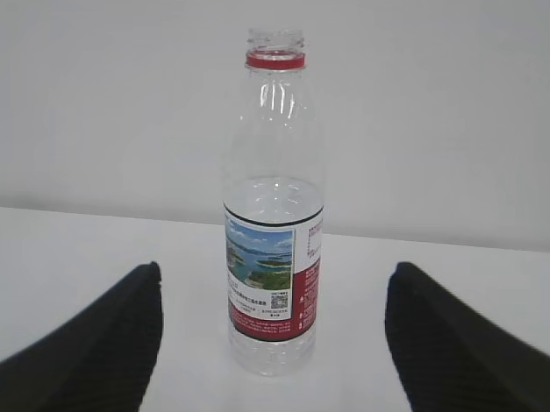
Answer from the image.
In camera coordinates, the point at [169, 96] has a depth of 43.8 centimetres.
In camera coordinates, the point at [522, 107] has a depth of 40.1 centimetres.
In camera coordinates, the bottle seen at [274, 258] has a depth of 25.3 centimetres.
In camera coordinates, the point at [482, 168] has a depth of 43.6 centimetres.
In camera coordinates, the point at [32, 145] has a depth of 48.6 centimetres.
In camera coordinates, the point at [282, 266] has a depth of 25.6 centimetres.
